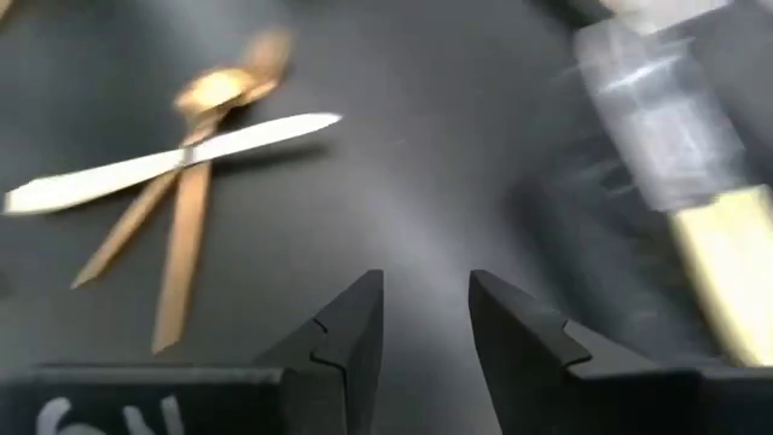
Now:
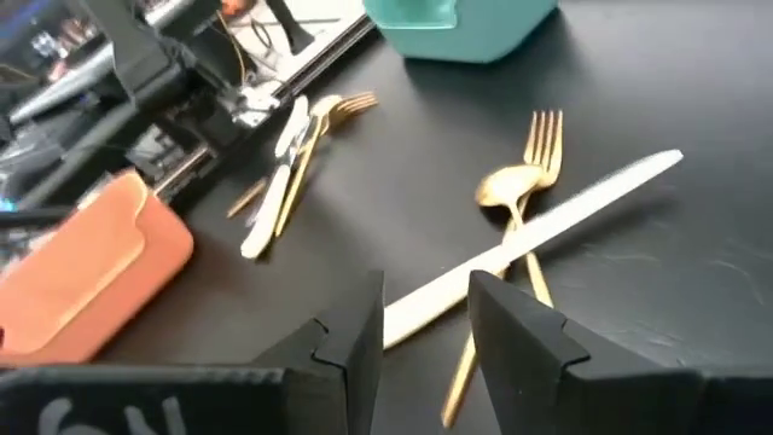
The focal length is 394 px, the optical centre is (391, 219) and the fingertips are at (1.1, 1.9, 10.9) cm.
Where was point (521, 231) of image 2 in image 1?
[205, 141]
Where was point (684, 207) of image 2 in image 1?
[344, 154]
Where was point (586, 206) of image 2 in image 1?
[270, 134]
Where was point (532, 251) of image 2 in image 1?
[208, 161]
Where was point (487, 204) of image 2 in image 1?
[178, 109]
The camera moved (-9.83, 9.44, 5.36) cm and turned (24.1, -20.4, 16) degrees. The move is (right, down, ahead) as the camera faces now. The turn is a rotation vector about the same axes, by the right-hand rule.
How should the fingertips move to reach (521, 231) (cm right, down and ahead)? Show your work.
Same point in image 1: (205, 141)
Lens distortion: small
With the camera's turn undone = (205, 141) rotated by (-24.1, 20.4, -16) degrees = (365, 341)
Parallax in x = 365 - 521 = -156 px
Pixels from centre = 365 - 391 = -26 px
Depth = (focal length * move right - pixels from centre * move ahead) / parallax = (394 * (-9.83) - (-26) * 5.36) / (-156) = (-3873.02 - (-139.36)) / (-156) = -3733.66 / (-156) = 23.9 cm
Right of the camera = (x - centre x) * depth / focal length = (521 - 391) * 23.9 / 394 = 7.9 cm
Down from the camera = (y - centre y) * depth / focal length = (231 - 219) * 23.9 / 394 = 0.7 cm
Offset = (right, down, depth) - fingertips = (7.9, 0.7, 23.9) - (1.1, 1.9, 10.9) = (6.8, -1.2, 13.0) cm
Would closing now pinch that exact spot? no
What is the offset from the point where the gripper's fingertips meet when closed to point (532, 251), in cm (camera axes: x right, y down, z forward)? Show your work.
Same point in image 1: (208, 161)
Lens distortion: small
With the camera's turn undone = (208, 161) rotated by (-24.1, 20.4, -16) degrees = (370, 359)
Parallax in x = 370 - 532 = -162 px
Pixels from centre = 370 - 391 = -21 px
Depth = (focal length * move right - pixels from centre * move ahead) / parallax = (394 * (-9.83) - (-21) * 5.36) / (-162) = (-3873.02 - (-112.56)) / (-162) = -3760.46 / (-162) = 23.2 cm
Right of the camera = (x - centre x) * depth / focal length = (532 - 391) * 23.2 / 394 = 8.3 cm
Down from the camera = (y - centre y) * depth / focal length = (251 - 219) * 23.2 / 394 = 1.9 cm
Offset = (right, down, depth) - fingertips = (8.3, 1.9, 23.2) - (1.1, 1.9, 10.9) = (7.2, 0.0, 12.3) cm
Would closing now pinch that exact spot? no
